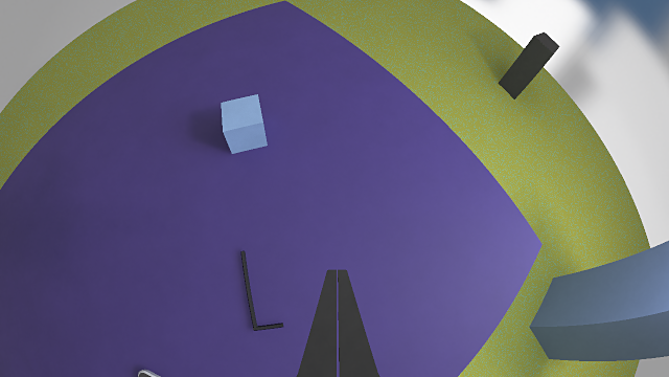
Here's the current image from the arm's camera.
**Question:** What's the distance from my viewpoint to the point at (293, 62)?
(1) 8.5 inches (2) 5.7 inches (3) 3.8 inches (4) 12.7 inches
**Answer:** 4

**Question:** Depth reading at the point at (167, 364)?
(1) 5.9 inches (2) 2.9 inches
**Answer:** 1

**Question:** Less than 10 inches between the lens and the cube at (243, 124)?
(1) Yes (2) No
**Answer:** 1

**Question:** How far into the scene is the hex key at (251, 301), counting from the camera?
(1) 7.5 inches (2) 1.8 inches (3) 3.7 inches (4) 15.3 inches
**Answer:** 1

